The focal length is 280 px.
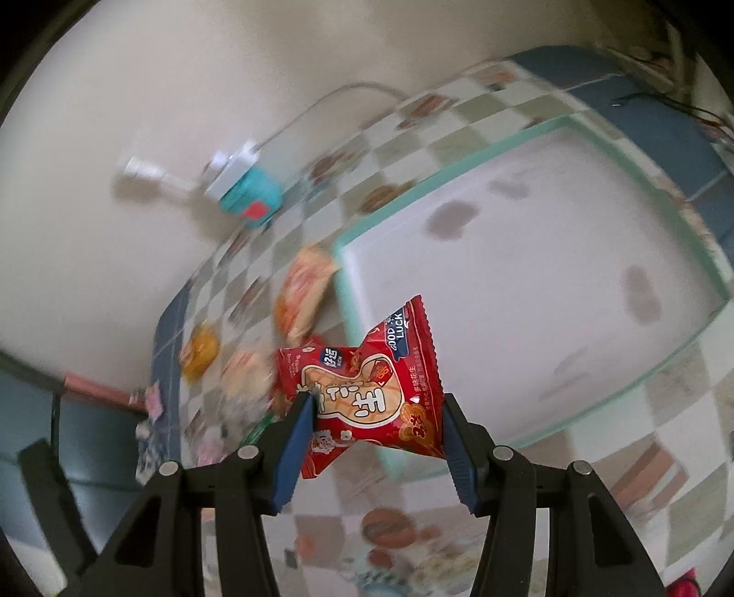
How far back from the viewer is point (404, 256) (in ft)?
0.859

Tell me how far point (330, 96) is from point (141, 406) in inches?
56.91

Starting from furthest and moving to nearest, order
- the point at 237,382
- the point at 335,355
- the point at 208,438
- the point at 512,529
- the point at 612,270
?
the point at 208,438
the point at 237,382
the point at 612,270
the point at 335,355
the point at 512,529

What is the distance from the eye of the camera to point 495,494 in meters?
0.061

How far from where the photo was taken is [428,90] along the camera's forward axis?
0.330 metres

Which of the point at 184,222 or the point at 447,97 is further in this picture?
the point at 184,222

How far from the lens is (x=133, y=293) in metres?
0.588

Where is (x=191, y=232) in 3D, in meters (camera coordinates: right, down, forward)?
(-0.395, -0.200, 0.502)

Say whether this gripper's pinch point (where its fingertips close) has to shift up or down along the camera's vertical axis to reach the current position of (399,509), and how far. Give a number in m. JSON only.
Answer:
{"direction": "down", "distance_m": 0.112}

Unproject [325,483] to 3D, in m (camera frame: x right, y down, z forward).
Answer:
(-0.044, 0.150, 0.234)

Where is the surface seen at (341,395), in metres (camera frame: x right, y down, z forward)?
(-0.012, 0.029, 0.111)

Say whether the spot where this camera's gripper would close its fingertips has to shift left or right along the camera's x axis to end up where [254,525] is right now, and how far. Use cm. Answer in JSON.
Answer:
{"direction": "left", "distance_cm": 2.8}

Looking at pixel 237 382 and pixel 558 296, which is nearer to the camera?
pixel 558 296

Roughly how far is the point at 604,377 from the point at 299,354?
0.635 ft

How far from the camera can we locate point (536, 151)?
0.212 meters

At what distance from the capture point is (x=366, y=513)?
8.01 inches

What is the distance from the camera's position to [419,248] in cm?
25.6

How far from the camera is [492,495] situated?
0.201 ft

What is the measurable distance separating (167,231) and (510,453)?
681 mm

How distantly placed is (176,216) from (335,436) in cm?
59.3

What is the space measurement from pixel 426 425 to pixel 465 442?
0.081 feet

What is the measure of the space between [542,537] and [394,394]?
0.531 feet

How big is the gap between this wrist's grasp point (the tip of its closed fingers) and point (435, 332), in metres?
0.110

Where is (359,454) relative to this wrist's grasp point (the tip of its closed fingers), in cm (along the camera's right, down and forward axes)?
(-1.2, 7.7, 9.8)

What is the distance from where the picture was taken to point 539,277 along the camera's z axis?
0.187 meters

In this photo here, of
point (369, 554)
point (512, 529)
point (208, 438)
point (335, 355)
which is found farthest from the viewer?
point (208, 438)
